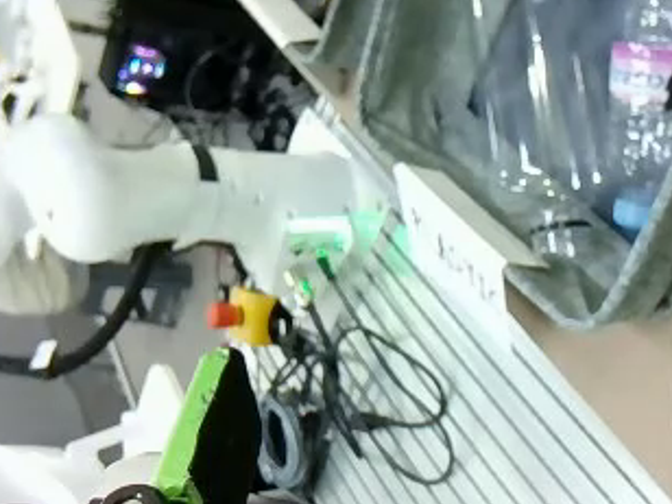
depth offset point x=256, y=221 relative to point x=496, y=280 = 44.3cm.
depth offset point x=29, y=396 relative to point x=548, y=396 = 274.7cm.
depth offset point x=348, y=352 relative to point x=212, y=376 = 84.8cm.
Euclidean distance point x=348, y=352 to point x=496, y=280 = 50.7cm.
